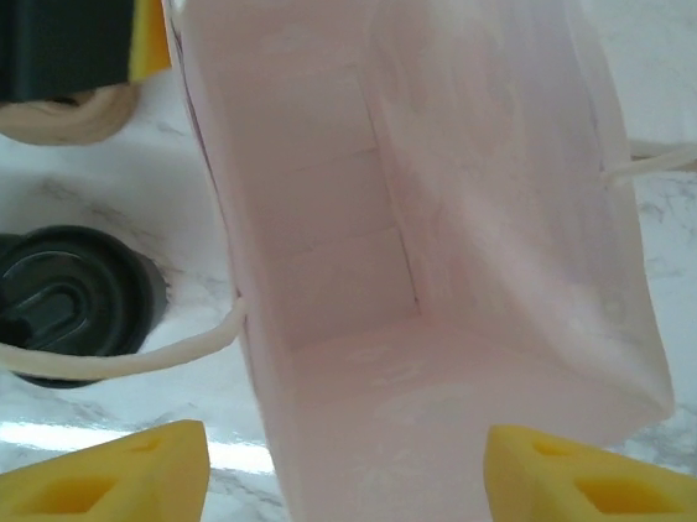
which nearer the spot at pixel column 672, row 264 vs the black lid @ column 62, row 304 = black lid @ column 62, row 304
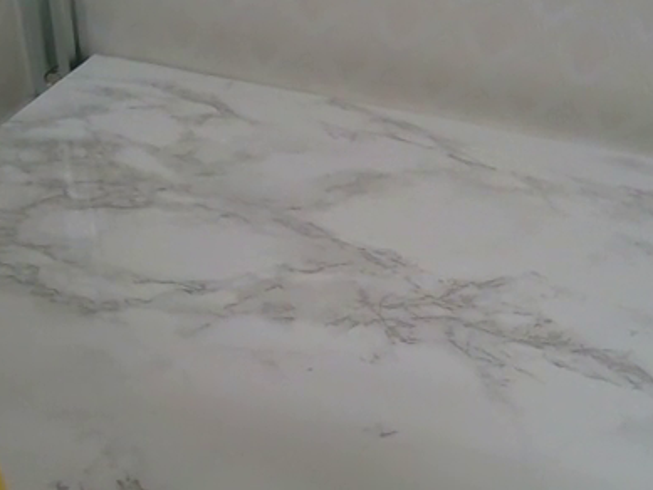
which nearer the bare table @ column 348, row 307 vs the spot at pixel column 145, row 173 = bare table @ column 348, row 307
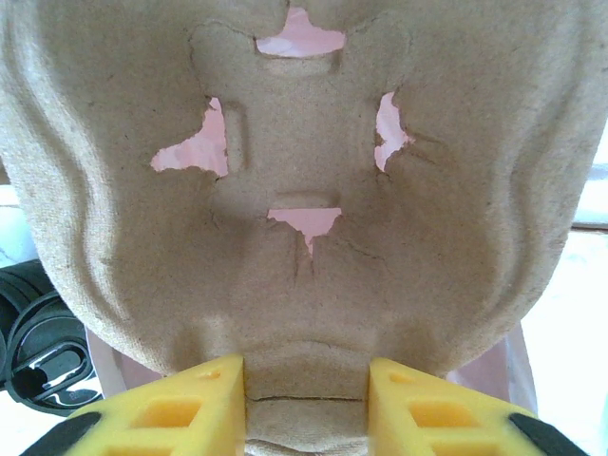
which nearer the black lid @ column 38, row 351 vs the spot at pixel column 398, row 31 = spot at pixel column 398, row 31
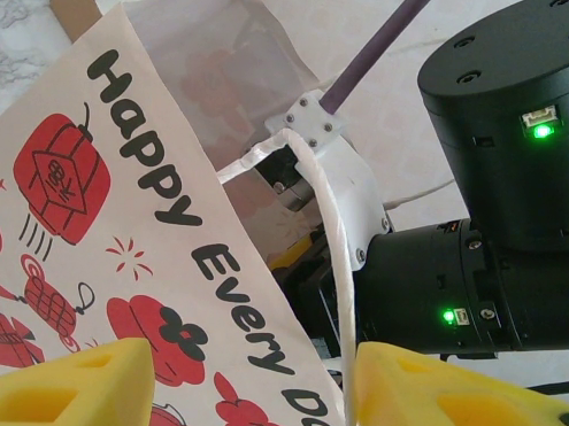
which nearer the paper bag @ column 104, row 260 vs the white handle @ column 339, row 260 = white handle
